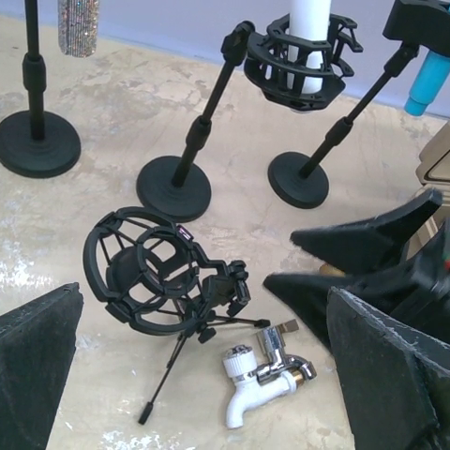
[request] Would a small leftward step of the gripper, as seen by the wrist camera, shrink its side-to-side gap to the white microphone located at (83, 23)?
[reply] yes
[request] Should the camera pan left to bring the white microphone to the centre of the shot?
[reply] yes
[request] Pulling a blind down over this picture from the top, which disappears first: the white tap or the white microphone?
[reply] the white microphone
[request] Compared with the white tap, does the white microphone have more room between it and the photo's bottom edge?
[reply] yes
